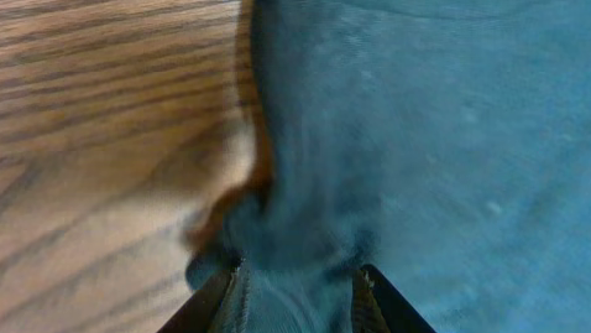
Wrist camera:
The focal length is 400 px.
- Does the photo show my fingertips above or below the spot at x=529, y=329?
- above
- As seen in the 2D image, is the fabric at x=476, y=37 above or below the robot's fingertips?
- above
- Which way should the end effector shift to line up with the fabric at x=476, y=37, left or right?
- right
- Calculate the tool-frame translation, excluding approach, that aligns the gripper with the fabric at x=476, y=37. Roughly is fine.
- 2 inches right, 2 inches up
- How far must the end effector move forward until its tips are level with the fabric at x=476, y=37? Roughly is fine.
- 2 inches
